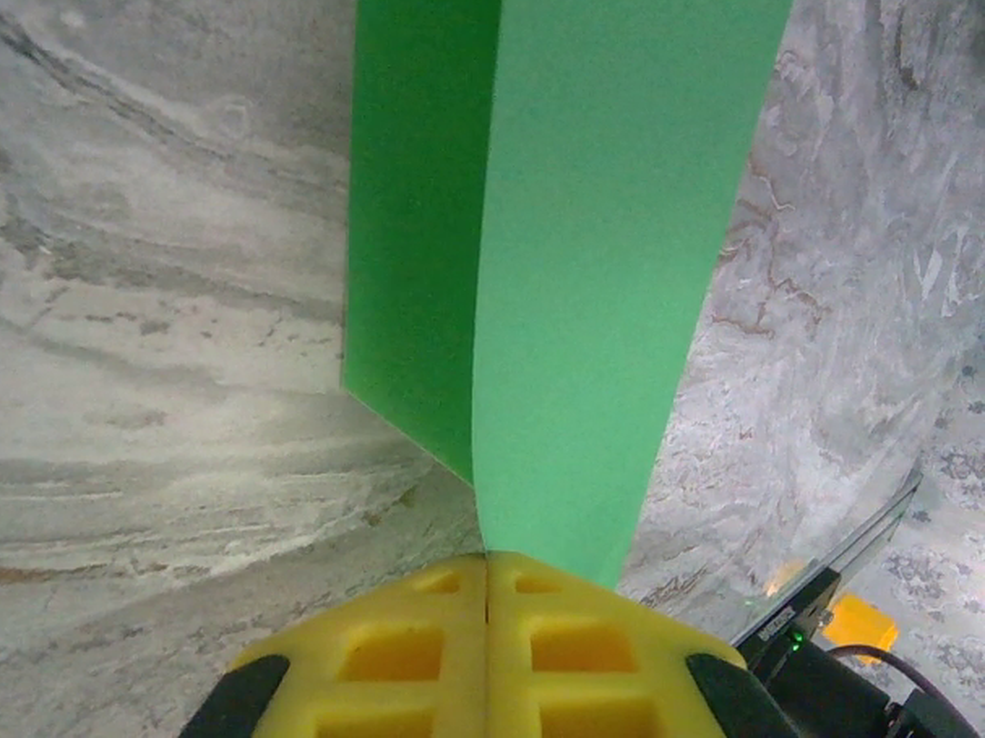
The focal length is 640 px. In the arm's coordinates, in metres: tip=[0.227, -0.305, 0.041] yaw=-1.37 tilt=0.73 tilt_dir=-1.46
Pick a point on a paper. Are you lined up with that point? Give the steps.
Paper: pixel (596, 252)
Going straight down, the gripper lands at: (375, 492)
Error right in the picture: about 0.030 m
Error up in the picture: about 0.043 m
Picture right, in the arm's axes = (cos(yaw), sin(yaw)) = (cos(-1.37), sin(-1.37)) = (0.199, -0.980)
Picture up, in the arm's axes = (-sin(yaw), cos(yaw)) = (0.980, 0.199)
Move = error right * picture right + error up * picture up = 0.030 * (0.199, -0.980) + 0.043 * (0.980, 0.199) = (0.048, -0.021) m
New position = tip + move = (0.227, -0.305) + (0.048, -0.021) = (0.275, -0.326) m
Length of the move = sqrt(0.048^2 + (-0.021)^2) = 0.052 m
Lined up (within 0.02 m)? 0.052 >= 0.02, so no
